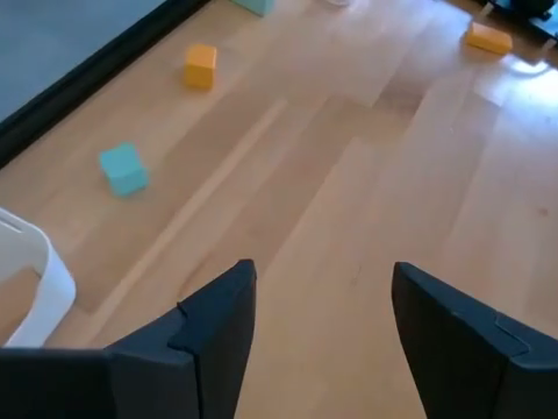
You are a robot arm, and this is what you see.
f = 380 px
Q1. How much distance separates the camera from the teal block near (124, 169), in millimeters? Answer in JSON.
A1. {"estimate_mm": 322}

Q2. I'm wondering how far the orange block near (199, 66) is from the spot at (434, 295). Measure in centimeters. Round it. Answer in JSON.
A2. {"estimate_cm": 37}

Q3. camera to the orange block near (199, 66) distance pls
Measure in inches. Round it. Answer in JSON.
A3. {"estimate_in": 15}

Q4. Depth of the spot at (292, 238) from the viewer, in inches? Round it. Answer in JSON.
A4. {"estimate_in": 14}

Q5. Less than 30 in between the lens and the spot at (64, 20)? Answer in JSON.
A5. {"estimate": false}

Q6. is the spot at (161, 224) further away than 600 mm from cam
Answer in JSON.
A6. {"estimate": false}

